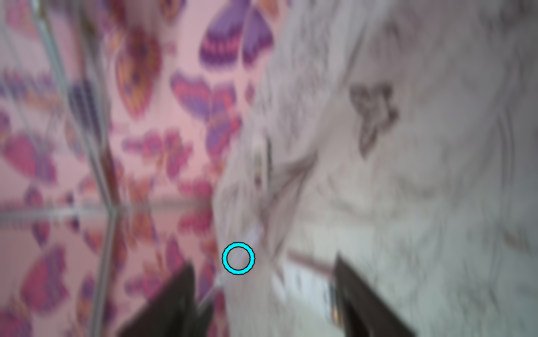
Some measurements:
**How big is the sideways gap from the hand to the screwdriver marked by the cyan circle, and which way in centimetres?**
Roughly 2.5 cm left for the screwdriver marked by the cyan circle.

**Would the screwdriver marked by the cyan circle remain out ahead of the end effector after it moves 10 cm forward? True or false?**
False.

